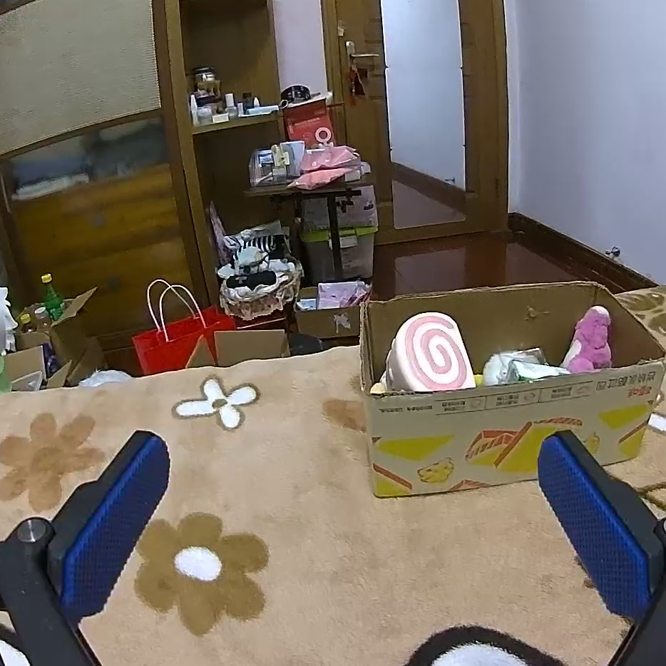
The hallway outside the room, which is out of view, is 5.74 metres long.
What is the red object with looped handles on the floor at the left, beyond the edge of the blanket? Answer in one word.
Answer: Bag
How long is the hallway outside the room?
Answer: The hallway outside the room is 5.74 metres long.
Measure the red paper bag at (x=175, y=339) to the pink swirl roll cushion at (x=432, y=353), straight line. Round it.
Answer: 73 cm
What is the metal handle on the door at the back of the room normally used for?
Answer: Opening and closing the door
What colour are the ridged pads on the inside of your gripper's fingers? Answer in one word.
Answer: Blue
